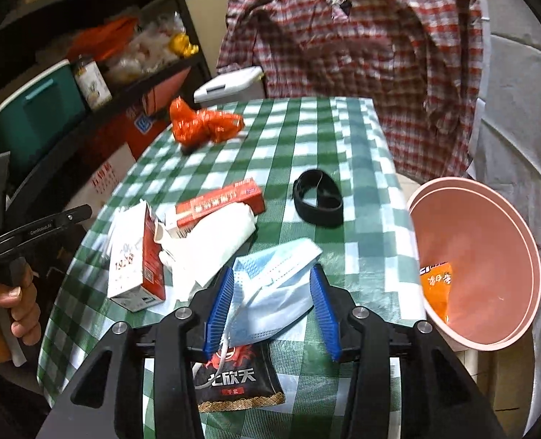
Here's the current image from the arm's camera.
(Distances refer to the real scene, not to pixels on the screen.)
(1) If I drew a straight line from the spot at pixel <173, 113> to the spot at pixel <143, 140>, how long would it be?
Solution: 31.2 cm
(2) Estimate, in the real 3D scene, the distance from the spot at pixel <389, 288> to the spot at pixel <149, 136>.
Solution: 69.1 cm
(3) The spot at pixel <170, 167> closer than the spot at pixel <389, 288>?
Solution: No
(4) Depth to the spot at pixel <400, 232>, please.
Solution: 17.8 cm
